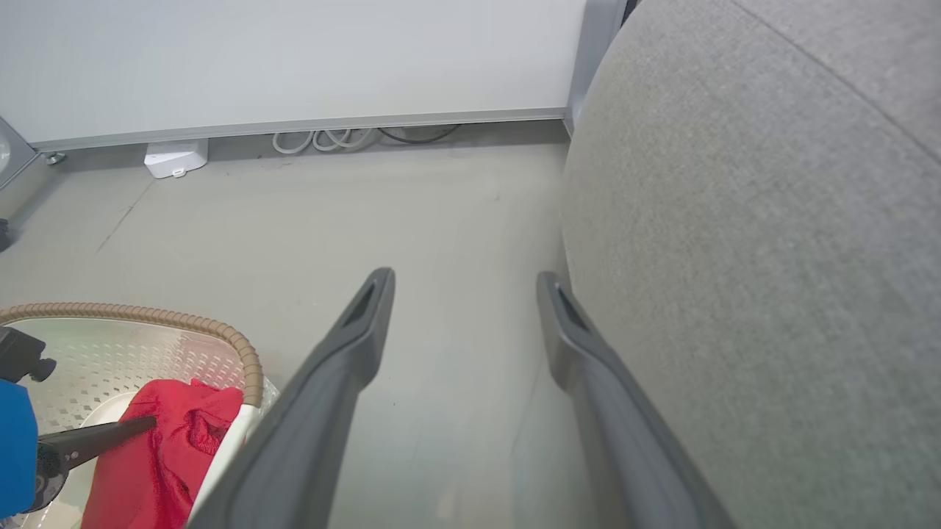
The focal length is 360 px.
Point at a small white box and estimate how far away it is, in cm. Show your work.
Position in the image: (175, 157)
Endpoints: (144, 162), (207, 156)
Size in pixels = sqrt((207 - 144)^2 + (162 - 156)^2) = 63 px
Real size ≈ 10.1 cm
Distance = focal length * real size / size in pixels = 360 * 10.1 / 63 = 57.7 cm
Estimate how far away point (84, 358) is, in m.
0.309
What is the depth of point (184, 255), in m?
0.505
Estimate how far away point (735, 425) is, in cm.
11.7
